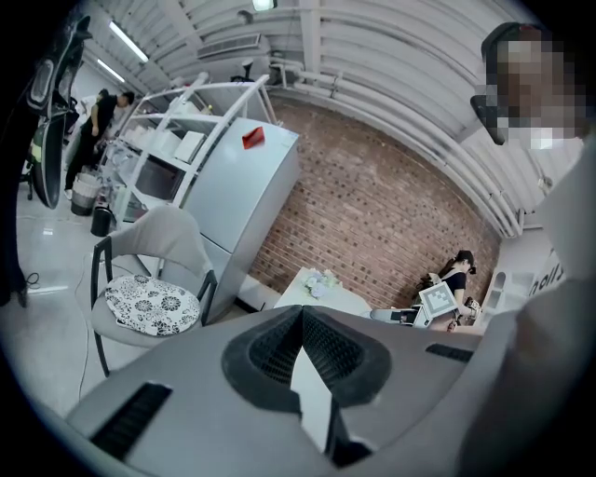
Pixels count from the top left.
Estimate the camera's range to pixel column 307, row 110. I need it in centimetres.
Pixel column 307, row 110 sits about 141.8 cm away.

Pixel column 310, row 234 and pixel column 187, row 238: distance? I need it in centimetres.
I'd say 100.7 cm.

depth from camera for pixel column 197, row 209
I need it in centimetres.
Somewhere near 80.5 cm.

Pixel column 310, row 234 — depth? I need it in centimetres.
About 135.6 cm.

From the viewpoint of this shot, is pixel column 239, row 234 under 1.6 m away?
Yes.

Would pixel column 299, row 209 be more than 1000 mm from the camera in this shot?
Yes.

